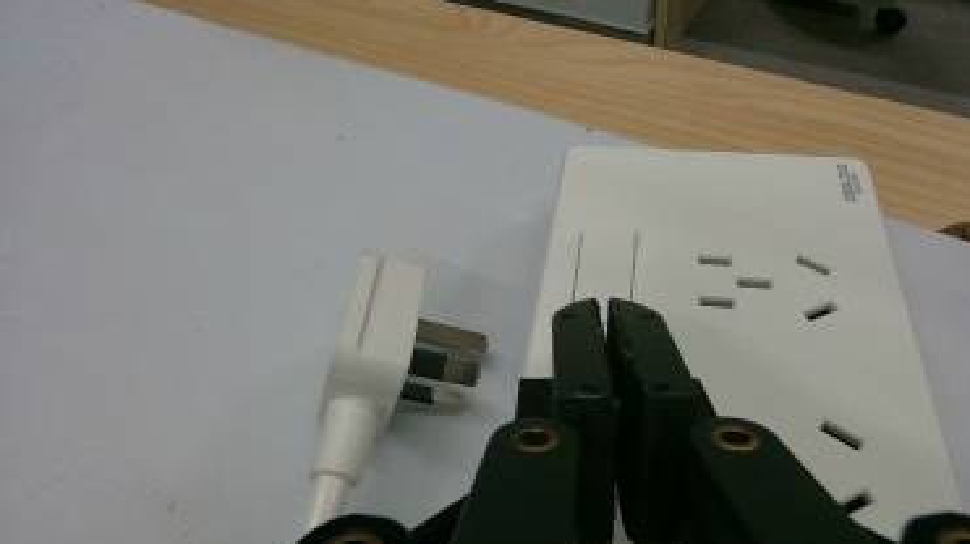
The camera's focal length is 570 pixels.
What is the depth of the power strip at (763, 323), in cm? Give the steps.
Actual size ≈ 8.5 cm
Edges: (544, 276), (917, 357)
Size in the image = √((917 − 544)² + (357 − 276)²) = 382 px
Depth = focal length × actual size ÷ size in the image = 570 × 8.5 ÷ 382 = 12.7 cm
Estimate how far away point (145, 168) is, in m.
0.216
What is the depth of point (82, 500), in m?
0.139
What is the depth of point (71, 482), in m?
0.142
